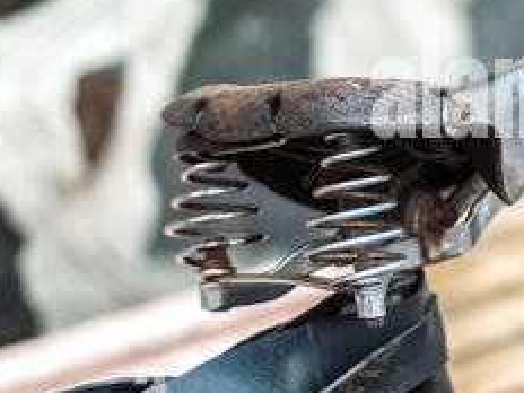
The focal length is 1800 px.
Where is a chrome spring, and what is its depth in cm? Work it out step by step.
Position in the image: (357, 222)
Edges: (344, 132), (369, 319)
Size in pixels = √((369 − 344)² + (319 − 132)²) = 189 px
Physical size ≈ 9.1 cm
Distance = focal length × physical size ÷ size in pixels = 1800 × 9.1 ÷ 189 = 86.7 cm
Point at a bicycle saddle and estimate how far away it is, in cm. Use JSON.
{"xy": [367, 170], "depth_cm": 86.7}
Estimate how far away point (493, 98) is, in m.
0.892
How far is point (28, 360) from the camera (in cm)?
151.5
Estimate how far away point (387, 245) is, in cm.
88.3
